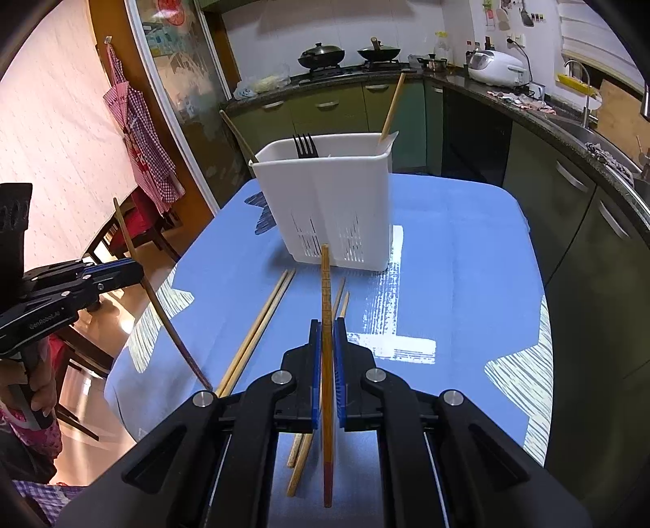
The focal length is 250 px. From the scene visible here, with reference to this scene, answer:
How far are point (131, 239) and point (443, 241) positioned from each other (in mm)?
1631

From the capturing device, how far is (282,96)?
1.264 metres

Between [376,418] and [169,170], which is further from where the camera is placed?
[169,170]

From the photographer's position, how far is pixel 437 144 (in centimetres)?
131.4

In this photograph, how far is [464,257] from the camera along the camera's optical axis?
29.8 centimetres

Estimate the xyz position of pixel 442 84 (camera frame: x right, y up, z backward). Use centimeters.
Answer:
(62.5, 95.6, -93.3)

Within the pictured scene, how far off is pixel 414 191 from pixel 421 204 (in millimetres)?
43

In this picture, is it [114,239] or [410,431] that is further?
[114,239]

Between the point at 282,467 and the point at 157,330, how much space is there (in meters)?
0.282

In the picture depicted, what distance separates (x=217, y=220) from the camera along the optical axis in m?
0.486

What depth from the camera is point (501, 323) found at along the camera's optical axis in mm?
227

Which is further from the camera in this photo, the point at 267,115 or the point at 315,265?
the point at 267,115

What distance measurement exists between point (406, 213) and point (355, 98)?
1.314m

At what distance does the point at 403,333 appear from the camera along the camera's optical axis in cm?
25.3

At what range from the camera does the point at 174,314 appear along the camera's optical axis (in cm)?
33.8

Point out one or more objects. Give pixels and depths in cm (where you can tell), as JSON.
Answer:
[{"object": "orange patterned chopstick", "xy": [326, 276]}, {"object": "white utensil holder", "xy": [333, 204], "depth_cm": 24.7}]

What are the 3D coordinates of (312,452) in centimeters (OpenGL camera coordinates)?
(-1.0, -17.3, -18.8)

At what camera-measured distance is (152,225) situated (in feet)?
3.975
